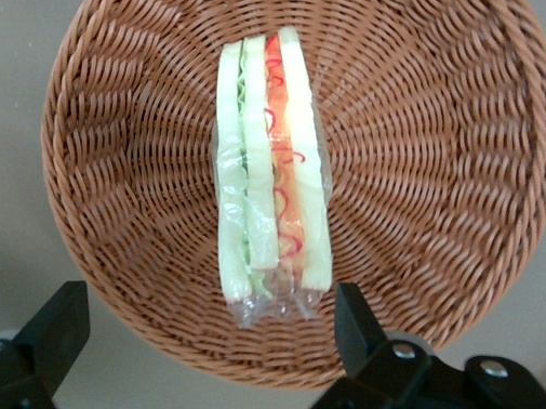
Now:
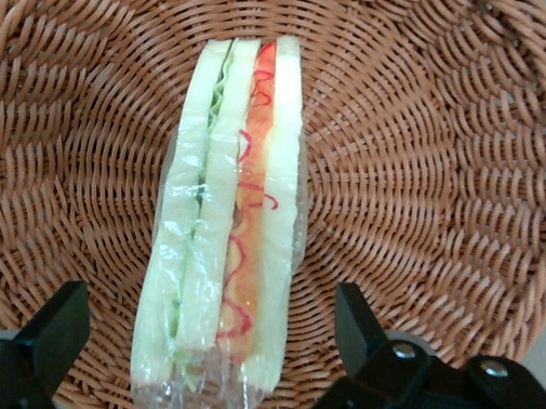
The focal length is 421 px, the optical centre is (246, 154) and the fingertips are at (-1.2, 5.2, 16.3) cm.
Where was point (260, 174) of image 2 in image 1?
[286, 138]
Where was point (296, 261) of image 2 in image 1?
[328, 196]
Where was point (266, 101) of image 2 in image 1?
[279, 82]
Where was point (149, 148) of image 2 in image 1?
[194, 142]
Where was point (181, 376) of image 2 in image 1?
[260, 289]
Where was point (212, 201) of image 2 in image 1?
[255, 165]
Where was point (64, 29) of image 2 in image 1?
[110, 62]
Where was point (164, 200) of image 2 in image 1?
[219, 172]
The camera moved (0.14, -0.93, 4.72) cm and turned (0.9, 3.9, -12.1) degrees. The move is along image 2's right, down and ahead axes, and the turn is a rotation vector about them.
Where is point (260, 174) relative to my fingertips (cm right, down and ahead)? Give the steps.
Same point in image 1: (286, 138)
Lens distortion: small
With the camera's turn undone = (286, 138) rotated by (-0.9, -3.9, 12.1) degrees = (259, 150)
Disparity in y = 150 − 174 = -24 px
Pixels from centre = 150 − 154 = -4 px
Depth = (focal length × move down − pixels from centre × move ahead) / disparity = (421 × (-0.93) − (-4) × 4.72) / (-24) = (-391.53 − (-18.88)) / (-24) = -372.65 / (-24) = 15.5 cm
Right of the camera = (x − centre x) × depth / focal length = (260 − 246) × 15.5 / 421 = 0.5 cm
Down from the camera = (y − centre y) × depth / focal length = (174 − 154) × 15.5 / 421 = 0.7 cm
Offset = (right, down, depth) − fingertips = (0.5, 0.7, 15.5) − (-1.2, 5.2, 16.3) = (1.7, -4.5, -0.8) cm
If I closed now, would that point be between the fingertips? no
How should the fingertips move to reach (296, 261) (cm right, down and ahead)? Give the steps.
Same point in image 1: (328, 196)
Lens distortion: small
With the camera's turn undone = (328, 196) rotated by (-0.9, -3.9, 12.1) degrees = (288, 215)
Disparity in y = 215 − 261 = -46 px
Pixels from centre = 215 − 154 = 61 px
Depth = (focal length × move down − pixels from centre × move ahead) / disparity = (421 × (-0.93) − 61 × 4.72) / (-46) = (-391.53 − 287.92) / (-46) = -679.45 / (-46) = 14.8 cm
Right of the camera = (x − centre x) × depth / focal length = (296 − 246) × 14.8 / 421 = 1.8 cm
Down from the camera = (y − centre y) × depth / focal length = (261 − 154) × 14.8 / 421 = 3.8 cm
Offset = (right, down, depth) − fingertips = (1.8, 3.8, 14.8) − (-1.2, 5.2, 16.3) = (3.0, -1.4, -1.5) cm
If I closed now, would that point be between the fingertips? maybe
